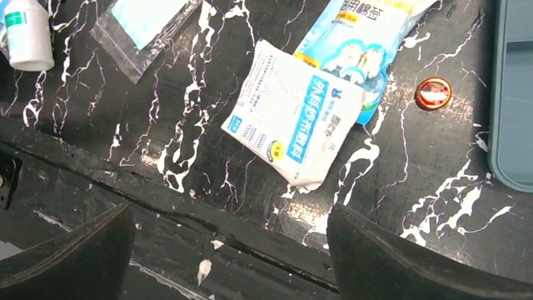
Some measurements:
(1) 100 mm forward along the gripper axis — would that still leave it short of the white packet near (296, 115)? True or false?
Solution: True.
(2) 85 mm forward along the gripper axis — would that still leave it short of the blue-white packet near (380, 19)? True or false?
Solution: True.
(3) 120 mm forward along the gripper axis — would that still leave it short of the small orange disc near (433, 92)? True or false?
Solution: True.
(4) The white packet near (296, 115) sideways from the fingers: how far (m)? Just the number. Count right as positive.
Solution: +0.057
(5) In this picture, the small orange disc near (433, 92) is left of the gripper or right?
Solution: right
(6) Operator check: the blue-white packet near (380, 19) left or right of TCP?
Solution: right
